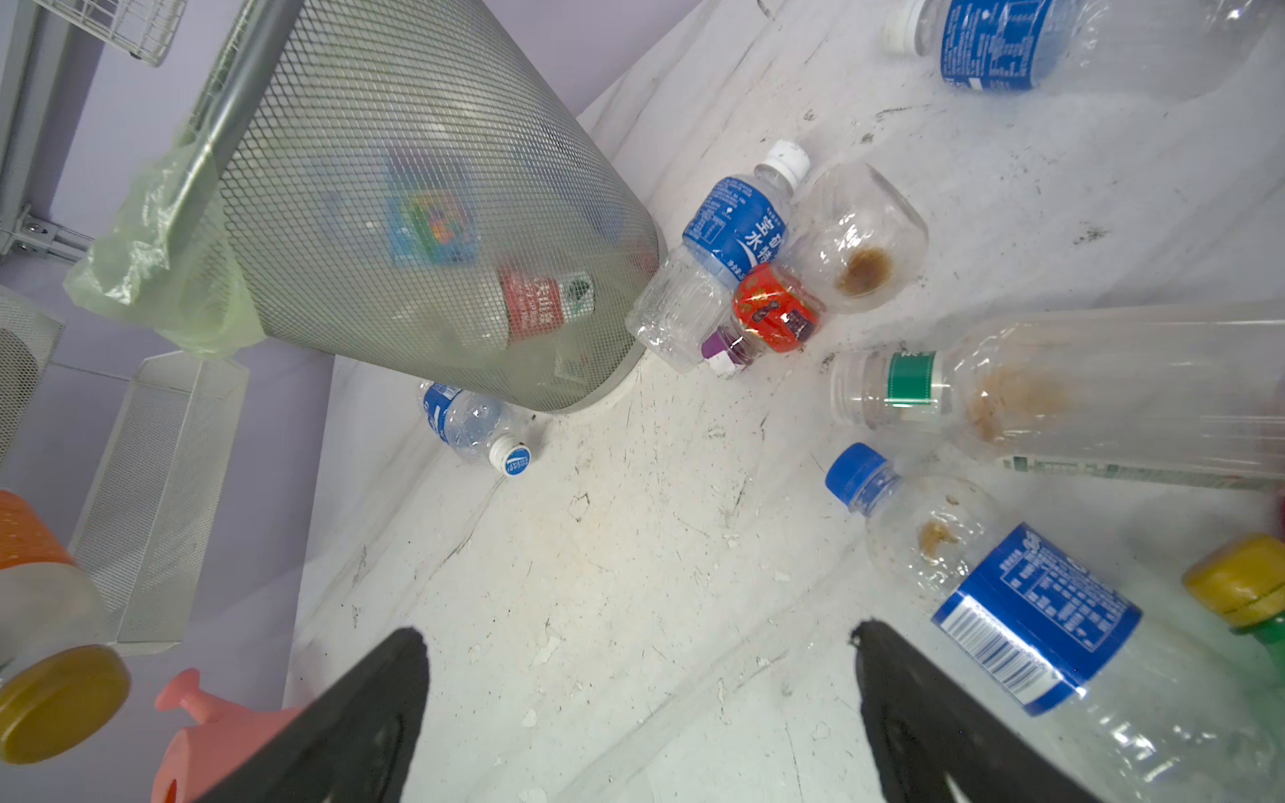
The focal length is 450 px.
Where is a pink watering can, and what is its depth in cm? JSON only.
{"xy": [207, 751], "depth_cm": 44.7}
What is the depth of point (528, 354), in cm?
32.6
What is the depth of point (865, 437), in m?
0.271
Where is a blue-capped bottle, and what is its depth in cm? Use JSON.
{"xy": [1140, 698], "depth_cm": 15.1}
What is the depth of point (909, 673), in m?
0.075
